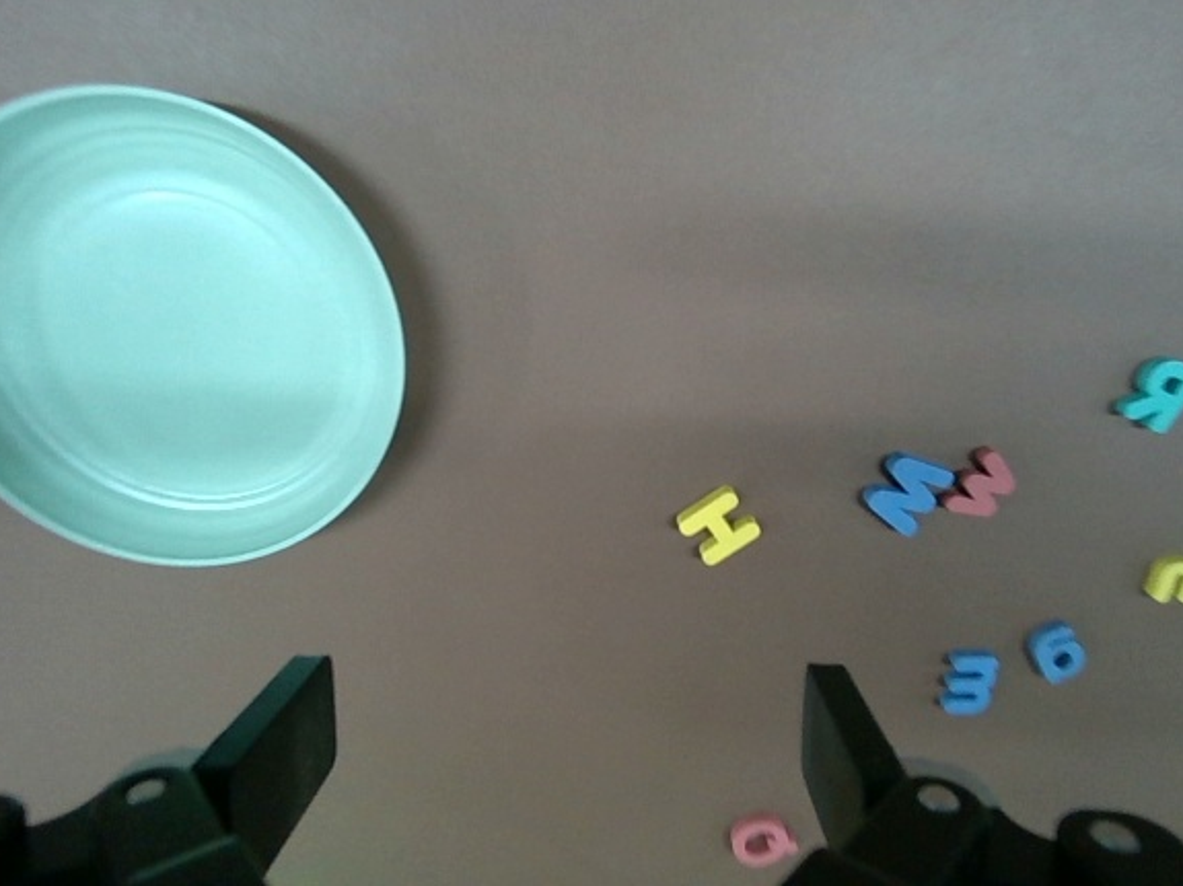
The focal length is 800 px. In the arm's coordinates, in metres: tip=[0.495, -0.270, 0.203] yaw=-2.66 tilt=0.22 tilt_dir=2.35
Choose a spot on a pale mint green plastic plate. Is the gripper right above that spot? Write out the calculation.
Pale mint green plastic plate: at (184, 346)
Going straight down, the gripper lands at: (567, 401)
Error right in the image ≈ -0.164 m
Error up in the image ≈ 0.033 m
Image right, in the arm's axes = (cos(yaw), sin(yaw)) = (cos(-2.66), sin(-2.66)) = (-0.886, -0.463)
Image up, in the arm's axes = (-sin(yaw), cos(yaw)) = (0.463, -0.886)
Move = error right × image right + error up × image up = -0.164 × (-0.886, -0.463) + 0.033 × (0.463, -0.886) = (0.161, 0.047) m
Target = tip + move = (0.495, -0.270) + (0.161, 0.047) = (0.656, -0.223) m
Length of the move = √(0.161² + 0.047²) = 0.168 m
Lined up (within 0.02 m)? 0.168 ≥ 0.02, so no
